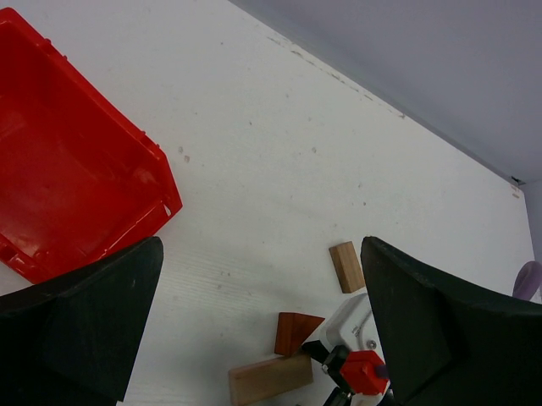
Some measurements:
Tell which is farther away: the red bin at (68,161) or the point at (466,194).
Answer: The point at (466,194).
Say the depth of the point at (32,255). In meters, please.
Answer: 0.253 m.
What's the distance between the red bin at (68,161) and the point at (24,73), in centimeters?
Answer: 7.2 cm.
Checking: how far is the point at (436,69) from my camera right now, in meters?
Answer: 0.557 m.
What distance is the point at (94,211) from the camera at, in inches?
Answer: 11.2 in.
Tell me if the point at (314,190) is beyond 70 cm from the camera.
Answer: No.
